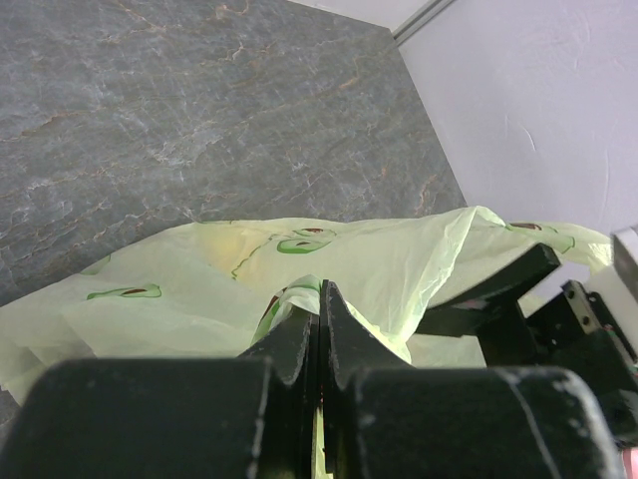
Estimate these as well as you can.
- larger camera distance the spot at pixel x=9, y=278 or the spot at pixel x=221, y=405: The spot at pixel x=9, y=278
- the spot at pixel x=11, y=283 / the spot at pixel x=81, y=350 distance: 10.2 centimeters
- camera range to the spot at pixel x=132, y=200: 39.0 centimeters
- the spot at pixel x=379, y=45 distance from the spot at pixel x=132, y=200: 67.9 centimeters
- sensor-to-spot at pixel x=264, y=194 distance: 50.7 centimeters
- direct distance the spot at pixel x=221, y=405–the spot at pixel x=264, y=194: 48.6 centimeters
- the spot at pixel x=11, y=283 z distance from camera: 30.7 centimeters
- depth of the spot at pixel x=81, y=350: 26.4 centimeters
